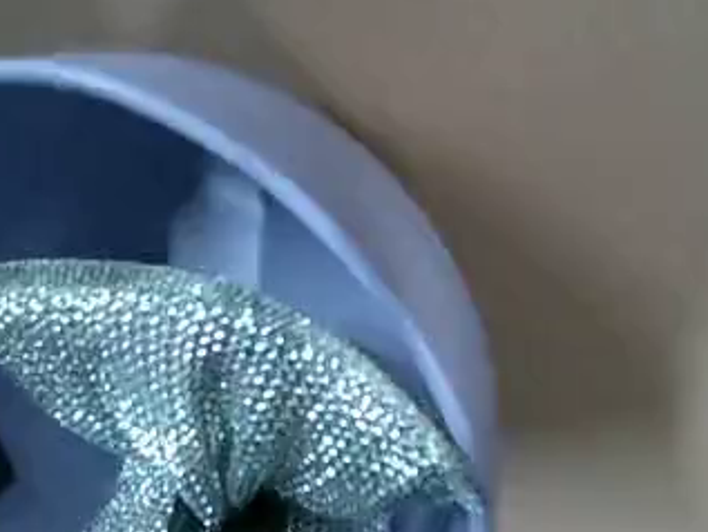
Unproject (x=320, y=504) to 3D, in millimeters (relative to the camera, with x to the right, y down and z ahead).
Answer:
(-5, 37, 136)

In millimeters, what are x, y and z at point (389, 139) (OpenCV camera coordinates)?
(6, -24, 164)

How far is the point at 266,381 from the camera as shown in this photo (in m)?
0.130

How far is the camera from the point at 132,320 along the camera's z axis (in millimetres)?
129

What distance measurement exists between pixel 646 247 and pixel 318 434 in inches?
2.61

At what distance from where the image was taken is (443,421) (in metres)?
0.132

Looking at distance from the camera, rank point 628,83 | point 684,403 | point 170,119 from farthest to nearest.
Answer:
point 684,403
point 628,83
point 170,119

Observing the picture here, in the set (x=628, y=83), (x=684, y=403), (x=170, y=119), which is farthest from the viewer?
(x=684, y=403)

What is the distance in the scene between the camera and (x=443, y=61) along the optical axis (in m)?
0.153

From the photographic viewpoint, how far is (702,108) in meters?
0.139

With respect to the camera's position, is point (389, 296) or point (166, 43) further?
point (166, 43)

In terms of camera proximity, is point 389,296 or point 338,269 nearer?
point 389,296

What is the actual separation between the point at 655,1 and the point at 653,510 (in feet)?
0.324

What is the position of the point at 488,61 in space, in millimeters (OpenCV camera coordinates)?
(23, -35, 150)

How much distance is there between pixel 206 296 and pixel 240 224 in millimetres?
59

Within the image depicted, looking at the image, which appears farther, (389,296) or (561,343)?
(561,343)

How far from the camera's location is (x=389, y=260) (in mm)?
131

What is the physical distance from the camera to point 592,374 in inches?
6.67

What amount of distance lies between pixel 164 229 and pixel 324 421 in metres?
0.076

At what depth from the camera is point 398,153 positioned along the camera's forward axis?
16.5 centimetres

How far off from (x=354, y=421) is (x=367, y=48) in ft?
0.225

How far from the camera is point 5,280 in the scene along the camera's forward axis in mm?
133

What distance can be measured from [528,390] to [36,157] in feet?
0.355
